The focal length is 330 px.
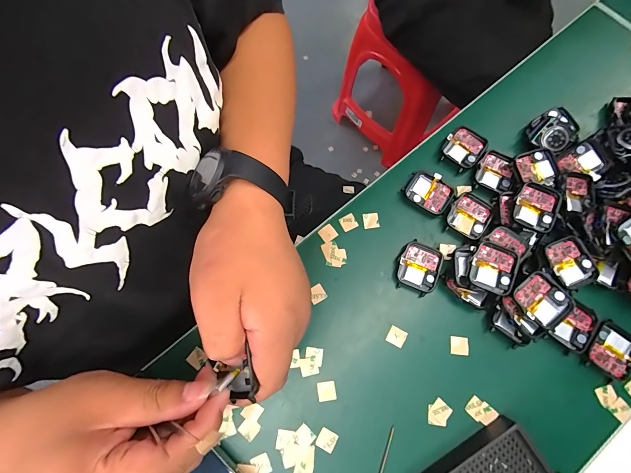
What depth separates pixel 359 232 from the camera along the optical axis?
33.0 cm

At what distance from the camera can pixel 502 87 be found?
1.193ft

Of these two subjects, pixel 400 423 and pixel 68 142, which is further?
pixel 400 423

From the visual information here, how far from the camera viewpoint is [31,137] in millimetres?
151

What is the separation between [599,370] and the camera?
0.29 metres

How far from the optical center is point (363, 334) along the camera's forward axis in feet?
1.00

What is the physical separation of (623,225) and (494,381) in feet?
0.59

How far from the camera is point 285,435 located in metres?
0.28

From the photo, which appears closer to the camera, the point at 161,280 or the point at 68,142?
the point at 68,142

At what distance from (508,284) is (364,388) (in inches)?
6.10

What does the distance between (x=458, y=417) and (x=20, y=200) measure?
34.1 centimetres

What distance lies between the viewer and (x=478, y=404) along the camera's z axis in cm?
28.5

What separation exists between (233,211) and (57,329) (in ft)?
0.52

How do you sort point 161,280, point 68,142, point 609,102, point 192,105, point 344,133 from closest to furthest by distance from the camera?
point 68,142 → point 192,105 → point 161,280 → point 609,102 → point 344,133

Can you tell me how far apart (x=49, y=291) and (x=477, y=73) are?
631mm

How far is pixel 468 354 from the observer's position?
11.69 inches

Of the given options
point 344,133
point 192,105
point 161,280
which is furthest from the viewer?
point 344,133

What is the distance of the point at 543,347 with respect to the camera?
0.29 m

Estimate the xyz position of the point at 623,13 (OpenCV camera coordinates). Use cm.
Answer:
(36.9, -26.7, 39.6)

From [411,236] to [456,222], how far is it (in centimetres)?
4.4

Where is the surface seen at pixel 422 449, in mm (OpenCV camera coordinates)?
(90, 179, 278)

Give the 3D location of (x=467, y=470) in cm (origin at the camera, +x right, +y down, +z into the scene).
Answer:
(12.0, 18.4, 26.1)
